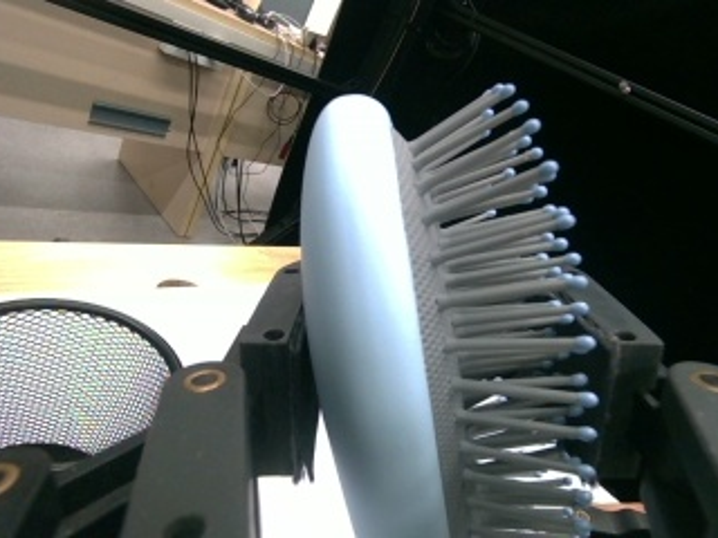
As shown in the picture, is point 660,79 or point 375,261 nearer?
point 375,261

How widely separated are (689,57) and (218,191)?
139.2 centimetres

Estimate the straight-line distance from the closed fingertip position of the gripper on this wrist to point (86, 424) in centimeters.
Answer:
19.5

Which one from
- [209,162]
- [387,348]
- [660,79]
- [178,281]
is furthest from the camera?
[209,162]

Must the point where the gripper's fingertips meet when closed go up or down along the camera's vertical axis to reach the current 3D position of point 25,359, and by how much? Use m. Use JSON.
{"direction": "down", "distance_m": 0.031}

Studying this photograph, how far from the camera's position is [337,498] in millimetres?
313

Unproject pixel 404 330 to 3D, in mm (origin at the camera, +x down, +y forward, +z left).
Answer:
(9, 69, -7)

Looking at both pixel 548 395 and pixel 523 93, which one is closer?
pixel 548 395

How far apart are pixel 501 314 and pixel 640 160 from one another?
3.820ft

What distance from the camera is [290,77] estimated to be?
121.6 centimetres

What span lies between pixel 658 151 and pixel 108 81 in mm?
1334

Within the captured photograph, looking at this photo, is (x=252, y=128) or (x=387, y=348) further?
(x=252, y=128)

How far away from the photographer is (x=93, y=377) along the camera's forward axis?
8.84 inches

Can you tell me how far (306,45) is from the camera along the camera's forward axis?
1595 mm

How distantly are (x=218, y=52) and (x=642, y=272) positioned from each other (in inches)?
41.40

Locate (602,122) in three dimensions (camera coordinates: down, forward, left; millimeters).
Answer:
(-340, 1100, -562)

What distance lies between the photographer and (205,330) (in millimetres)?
393

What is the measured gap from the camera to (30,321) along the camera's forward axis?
20.7 centimetres

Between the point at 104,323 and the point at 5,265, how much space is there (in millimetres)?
229

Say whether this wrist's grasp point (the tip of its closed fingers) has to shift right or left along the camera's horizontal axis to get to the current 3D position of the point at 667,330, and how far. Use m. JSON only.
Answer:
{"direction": "right", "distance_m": 0.663}

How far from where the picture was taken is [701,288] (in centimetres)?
99.1

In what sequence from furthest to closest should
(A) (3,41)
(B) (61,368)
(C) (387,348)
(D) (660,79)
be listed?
(A) (3,41)
(D) (660,79)
(B) (61,368)
(C) (387,348)

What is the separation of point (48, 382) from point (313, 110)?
1.251m

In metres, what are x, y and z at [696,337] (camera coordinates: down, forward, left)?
(0.145, 1.003, -0.718)

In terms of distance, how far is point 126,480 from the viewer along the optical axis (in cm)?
6.8

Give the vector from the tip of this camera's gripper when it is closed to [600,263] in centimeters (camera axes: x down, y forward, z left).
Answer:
(-2.1, 101.3, -55.6)

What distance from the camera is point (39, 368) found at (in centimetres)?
21.5
